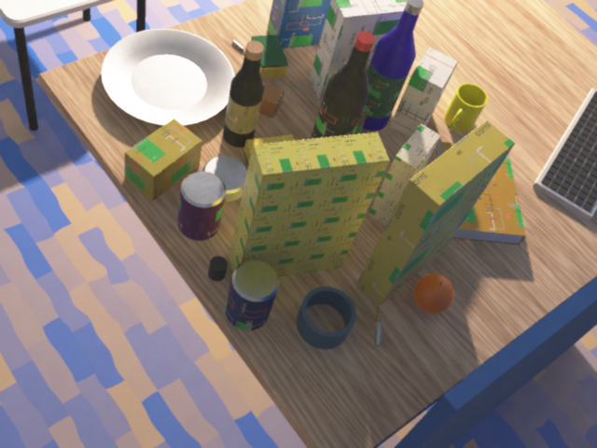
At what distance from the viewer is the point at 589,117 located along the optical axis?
166.3 cm

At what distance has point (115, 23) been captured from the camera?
2750 millimetres

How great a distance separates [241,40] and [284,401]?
31.43 inches

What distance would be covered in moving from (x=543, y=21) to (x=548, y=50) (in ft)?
0.335

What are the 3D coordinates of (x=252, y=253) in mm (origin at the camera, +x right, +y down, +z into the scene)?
(-74, 47, 1211)

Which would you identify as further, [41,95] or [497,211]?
[41,95]

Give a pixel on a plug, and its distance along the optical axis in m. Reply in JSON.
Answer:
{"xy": [378, 329], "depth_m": 1.274}

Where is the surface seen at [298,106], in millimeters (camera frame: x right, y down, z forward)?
(-1, -237, 1536)

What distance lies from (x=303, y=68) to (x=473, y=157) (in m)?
0.581

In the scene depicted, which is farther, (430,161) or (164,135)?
(430,161)

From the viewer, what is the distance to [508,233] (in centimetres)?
141.4

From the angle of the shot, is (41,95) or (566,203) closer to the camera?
(566,203)

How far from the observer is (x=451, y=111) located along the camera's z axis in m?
1.562

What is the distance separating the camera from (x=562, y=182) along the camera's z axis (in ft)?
5.047

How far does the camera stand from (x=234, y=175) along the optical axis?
1.365 m

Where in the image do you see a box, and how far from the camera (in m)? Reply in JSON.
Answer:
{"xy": [403, 172], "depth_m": 1.287}

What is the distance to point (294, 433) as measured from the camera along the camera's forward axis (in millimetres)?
2032

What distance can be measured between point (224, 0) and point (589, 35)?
5.127ft

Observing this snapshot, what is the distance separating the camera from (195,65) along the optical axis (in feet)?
5.052
